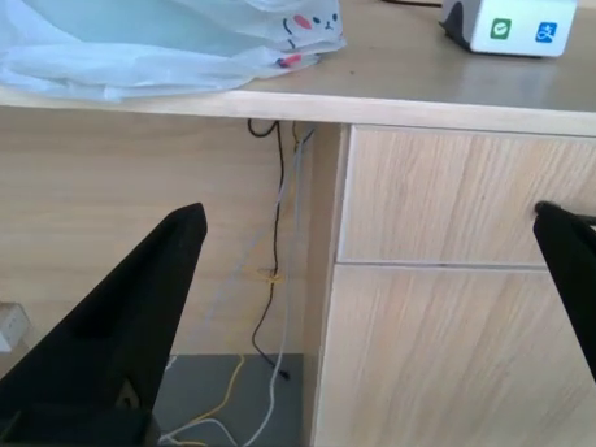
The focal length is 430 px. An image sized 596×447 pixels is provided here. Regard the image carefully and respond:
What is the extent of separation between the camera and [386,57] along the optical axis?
1.192 ft

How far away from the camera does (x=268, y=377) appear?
1.12 m

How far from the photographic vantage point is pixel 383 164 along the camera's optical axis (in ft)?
1.04

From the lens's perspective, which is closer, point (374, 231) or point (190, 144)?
point (374, 231)

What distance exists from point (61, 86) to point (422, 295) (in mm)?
337

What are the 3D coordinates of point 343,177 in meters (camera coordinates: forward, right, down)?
(0.329, 0.036, -0.035)

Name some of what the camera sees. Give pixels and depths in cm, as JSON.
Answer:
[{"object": "scanner", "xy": [508, 22], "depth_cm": 37.5}]

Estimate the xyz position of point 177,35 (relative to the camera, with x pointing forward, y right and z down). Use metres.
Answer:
(0.261, -0.071, -0.111)

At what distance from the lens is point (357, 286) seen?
1.319 ft

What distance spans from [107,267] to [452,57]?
2.962 ft

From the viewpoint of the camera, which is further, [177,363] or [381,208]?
[177,363]

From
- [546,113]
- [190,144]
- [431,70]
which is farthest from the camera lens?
[190,144]

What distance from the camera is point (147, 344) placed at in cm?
9.1

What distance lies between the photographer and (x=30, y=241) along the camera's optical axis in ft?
3.21

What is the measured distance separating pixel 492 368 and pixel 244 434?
2.427 feet

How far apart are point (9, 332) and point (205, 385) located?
492mm

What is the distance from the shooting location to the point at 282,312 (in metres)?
1.08

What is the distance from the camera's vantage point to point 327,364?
469mm
